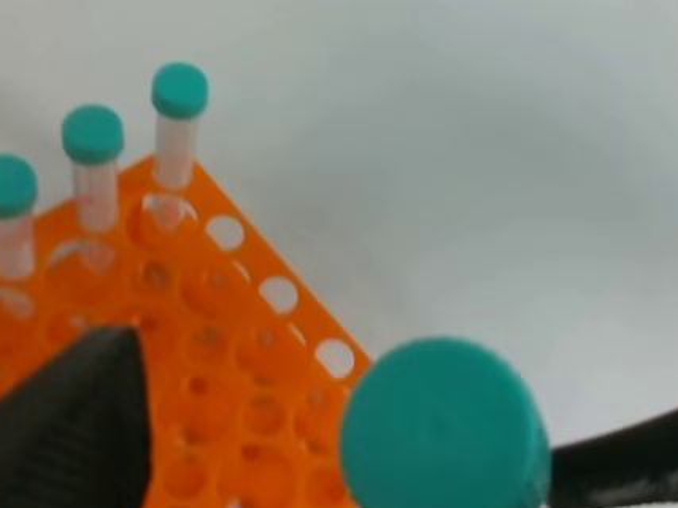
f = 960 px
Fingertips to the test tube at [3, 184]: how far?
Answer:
232 mm
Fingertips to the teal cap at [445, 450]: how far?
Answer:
39 mm
